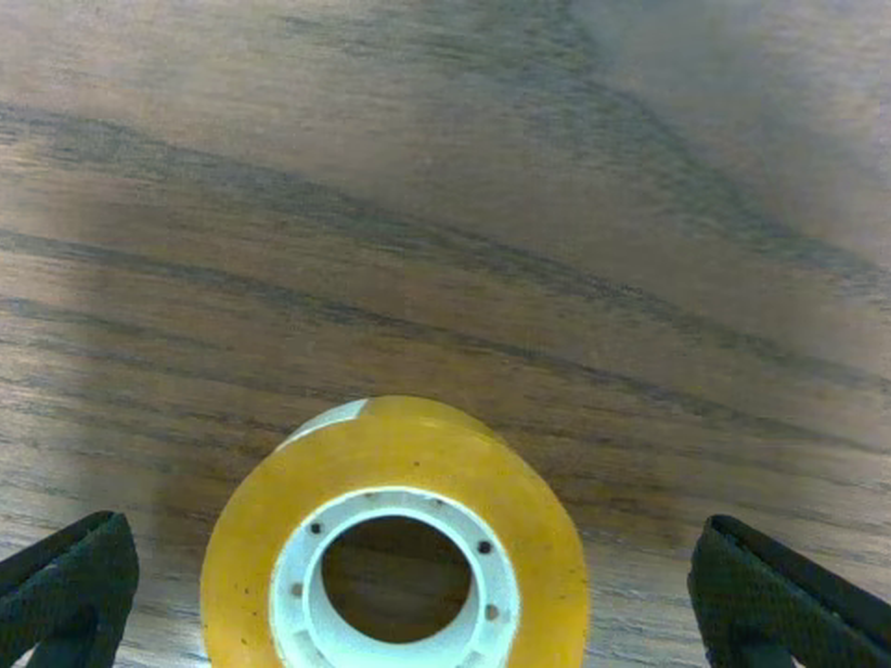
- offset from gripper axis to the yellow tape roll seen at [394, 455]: left 0 cm; up 2 cm
